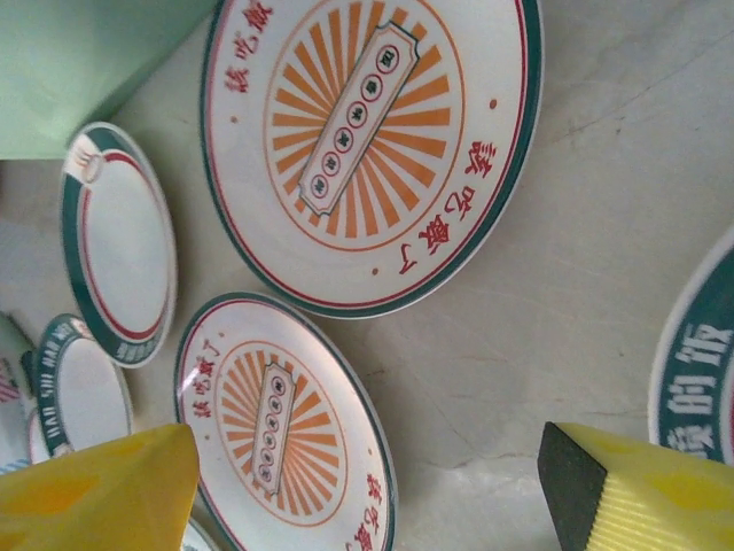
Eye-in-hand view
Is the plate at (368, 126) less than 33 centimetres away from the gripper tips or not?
Yes.

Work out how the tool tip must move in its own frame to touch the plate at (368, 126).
Right 0.1 centimetres; up 4.5 centimetres; forward 13.5 centimetres.

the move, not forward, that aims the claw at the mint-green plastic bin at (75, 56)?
Left 16.7 centimetres; up 7.3 centimetres.

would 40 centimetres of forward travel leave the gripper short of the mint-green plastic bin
No.

